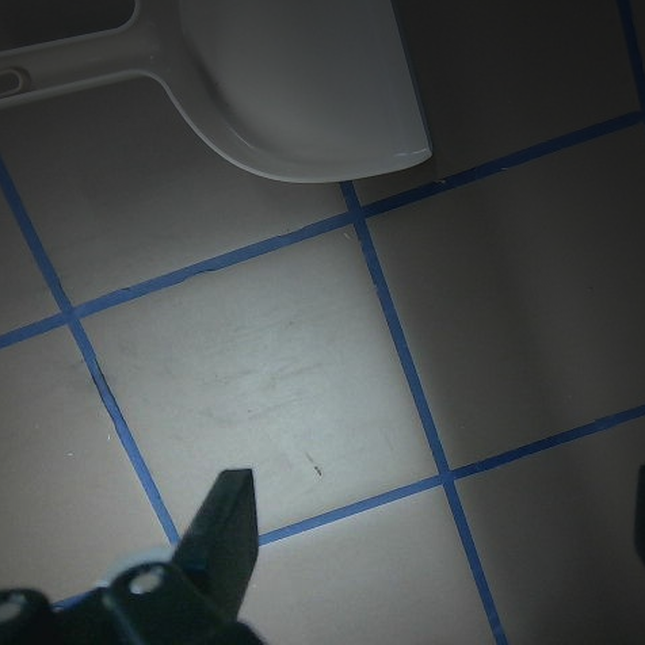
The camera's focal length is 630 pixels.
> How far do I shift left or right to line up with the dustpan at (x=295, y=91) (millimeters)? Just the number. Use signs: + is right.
-97
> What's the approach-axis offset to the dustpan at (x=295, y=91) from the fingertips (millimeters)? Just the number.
345
